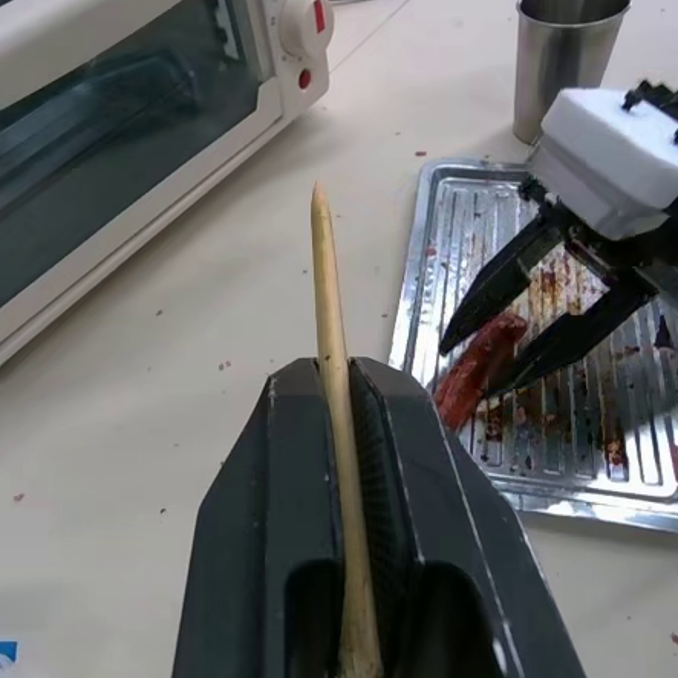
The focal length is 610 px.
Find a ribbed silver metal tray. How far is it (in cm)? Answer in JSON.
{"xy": [579, 446], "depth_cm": 24.7}
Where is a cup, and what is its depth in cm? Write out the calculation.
Position in the image: (586, 34)
Endpoints: (517, 60), (606, 63)
Size in the image = √((606 − 517)² + (63 − 60)²) = 89 px
True size ≈ 5.1 cm
Distance from the camera = focal length × true size ÷ size in the image = 610 × 5.1 ÷ 89 = 35.0 cm
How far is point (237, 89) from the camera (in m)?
0.385
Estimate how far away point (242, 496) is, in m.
0.068
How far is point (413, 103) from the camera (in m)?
0.445
